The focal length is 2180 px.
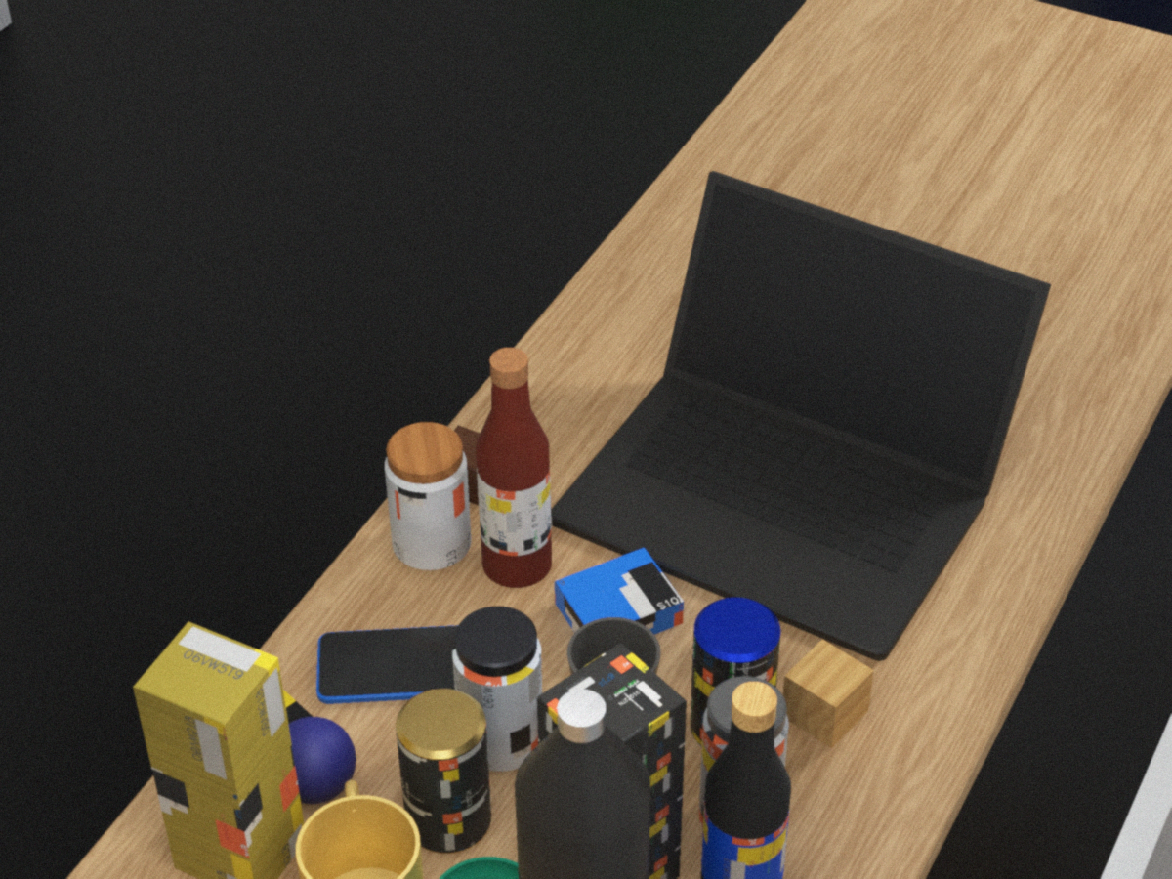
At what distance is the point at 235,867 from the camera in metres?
1.59

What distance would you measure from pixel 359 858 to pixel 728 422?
0.57 metres

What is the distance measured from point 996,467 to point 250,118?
2051 mm

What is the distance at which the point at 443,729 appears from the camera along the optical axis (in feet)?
5.19

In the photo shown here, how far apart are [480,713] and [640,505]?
36.3 cm

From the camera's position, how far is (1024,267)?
2159 millimetres

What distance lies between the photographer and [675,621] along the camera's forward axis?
181.0 centimetres

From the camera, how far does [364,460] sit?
3044 mm

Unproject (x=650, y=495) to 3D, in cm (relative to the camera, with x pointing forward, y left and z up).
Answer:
(191.1, -5.7, -4.9)

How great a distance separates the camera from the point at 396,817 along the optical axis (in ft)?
5.18

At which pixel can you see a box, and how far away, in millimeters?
[620,594], 1803 millimeters

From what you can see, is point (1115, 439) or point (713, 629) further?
point (1115, 439)

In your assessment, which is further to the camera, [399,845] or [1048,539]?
[1048,539]

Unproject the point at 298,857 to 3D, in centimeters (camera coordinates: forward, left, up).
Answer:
(154.1, 20.3, -29.5)

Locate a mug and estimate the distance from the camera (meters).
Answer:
(359,840), 1.611 meters

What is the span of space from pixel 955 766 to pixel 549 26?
2.38 m

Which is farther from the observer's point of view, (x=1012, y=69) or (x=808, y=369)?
(x=1012, y=69)

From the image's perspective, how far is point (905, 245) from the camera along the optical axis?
6.178 ft

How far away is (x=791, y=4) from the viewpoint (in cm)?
389.4
